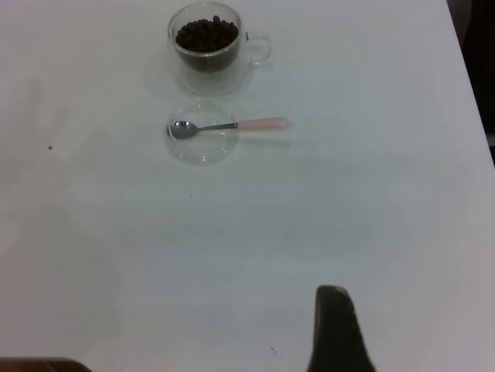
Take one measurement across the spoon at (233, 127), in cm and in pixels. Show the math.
True size ≈ 13.9 cm
Edge pixels: (167, 130), (284, 126)
Size in the image = √((284 − 167)² + (130 − 126)²) = 117 px
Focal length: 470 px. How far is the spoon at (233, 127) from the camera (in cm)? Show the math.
Depth = focal length × true size / size in the image = 470 × 13.9 / 117 = 55.8 cm
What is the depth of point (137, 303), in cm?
46.2
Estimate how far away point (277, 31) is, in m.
0.626
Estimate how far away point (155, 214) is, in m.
0.507
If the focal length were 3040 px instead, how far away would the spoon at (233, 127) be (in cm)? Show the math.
Depth = focal length × true size / size in the image = 3040 × 13.9 / 117 = 361.2 cm
